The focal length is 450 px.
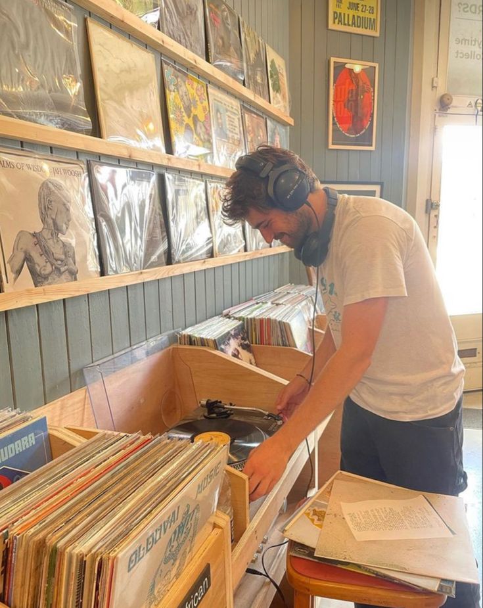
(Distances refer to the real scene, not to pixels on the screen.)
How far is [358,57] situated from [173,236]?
242cm

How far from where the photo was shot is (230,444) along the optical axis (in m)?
1.16

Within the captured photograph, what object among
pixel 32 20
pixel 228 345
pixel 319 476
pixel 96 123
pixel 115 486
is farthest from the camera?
pixel 319 476

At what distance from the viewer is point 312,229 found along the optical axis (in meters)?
1.21

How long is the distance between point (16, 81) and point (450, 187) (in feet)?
11.4

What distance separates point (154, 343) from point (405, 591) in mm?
1028

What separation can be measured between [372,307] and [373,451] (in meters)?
0.55

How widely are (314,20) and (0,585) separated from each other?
345cm

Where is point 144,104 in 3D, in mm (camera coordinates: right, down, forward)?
(-314, -645, 1453)

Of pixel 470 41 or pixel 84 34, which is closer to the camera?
pixel 84 34

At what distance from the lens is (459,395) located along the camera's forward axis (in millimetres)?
1222

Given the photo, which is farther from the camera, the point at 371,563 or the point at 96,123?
the point at 96,123

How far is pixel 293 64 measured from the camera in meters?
3.05

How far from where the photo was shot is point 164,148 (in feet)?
5.16

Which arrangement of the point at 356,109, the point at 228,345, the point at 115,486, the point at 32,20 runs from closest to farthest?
the point at 115,486 < the point at 32,20 < the point at 228,345 < the point at 356,109

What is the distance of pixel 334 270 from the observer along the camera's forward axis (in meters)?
1.24

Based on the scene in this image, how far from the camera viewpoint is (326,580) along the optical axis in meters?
0.90

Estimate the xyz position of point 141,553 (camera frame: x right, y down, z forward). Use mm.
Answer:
(-122, 304, 549)

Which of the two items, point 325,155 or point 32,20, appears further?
point 325,155

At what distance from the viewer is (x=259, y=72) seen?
2.35 metres

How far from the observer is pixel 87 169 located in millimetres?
1243

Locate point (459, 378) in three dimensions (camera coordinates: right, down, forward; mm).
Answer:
(586, 200, 1212)

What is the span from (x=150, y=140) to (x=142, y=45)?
0.98 ft
